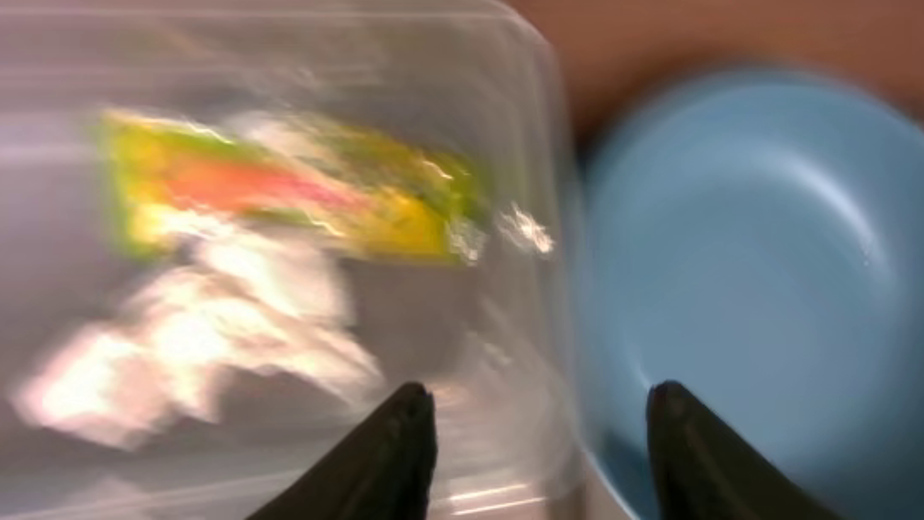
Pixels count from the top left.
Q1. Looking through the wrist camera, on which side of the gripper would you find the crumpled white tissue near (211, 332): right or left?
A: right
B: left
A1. B

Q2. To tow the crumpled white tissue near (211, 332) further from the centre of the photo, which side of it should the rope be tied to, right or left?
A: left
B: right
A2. A

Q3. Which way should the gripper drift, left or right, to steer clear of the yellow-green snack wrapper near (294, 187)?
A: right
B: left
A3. A

